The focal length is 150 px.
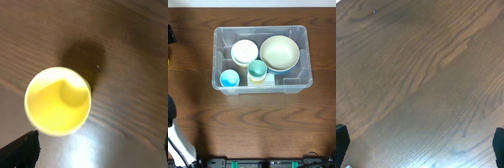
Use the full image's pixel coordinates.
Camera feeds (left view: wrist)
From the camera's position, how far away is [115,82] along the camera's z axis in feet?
0.817

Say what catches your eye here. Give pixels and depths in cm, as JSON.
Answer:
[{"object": "yellow cup", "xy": [57, 101], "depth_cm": 25.4}]

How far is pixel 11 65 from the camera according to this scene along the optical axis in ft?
0.908

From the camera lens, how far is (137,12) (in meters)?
0.237

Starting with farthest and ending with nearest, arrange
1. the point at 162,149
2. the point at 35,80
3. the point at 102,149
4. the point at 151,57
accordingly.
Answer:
1. the point at 102,149
2. the point at 151,57
3. the point at 35,80
4. the point at 162,149

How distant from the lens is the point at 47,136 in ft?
0.902

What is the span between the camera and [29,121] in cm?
27.8

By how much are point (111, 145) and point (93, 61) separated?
147mm

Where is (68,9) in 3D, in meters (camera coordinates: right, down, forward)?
(-0.025, -0.124, 0.255)

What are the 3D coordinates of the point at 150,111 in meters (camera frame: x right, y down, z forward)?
(0.111, 0.046, 0.242)

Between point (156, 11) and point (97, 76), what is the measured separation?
0.141 m

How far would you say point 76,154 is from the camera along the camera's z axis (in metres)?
0.268

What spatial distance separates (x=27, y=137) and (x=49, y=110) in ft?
0.430

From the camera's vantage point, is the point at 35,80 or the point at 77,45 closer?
the point at 35,80

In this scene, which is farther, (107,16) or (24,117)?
(24,117)

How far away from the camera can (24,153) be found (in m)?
0.081

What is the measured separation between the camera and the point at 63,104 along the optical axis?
0.263 meters

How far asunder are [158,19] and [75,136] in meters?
0.238
